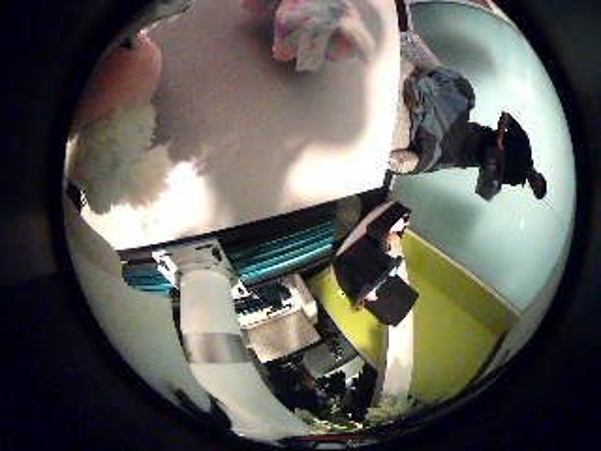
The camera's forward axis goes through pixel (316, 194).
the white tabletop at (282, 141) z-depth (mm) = 143
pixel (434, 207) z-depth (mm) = 1458
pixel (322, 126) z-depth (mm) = 160
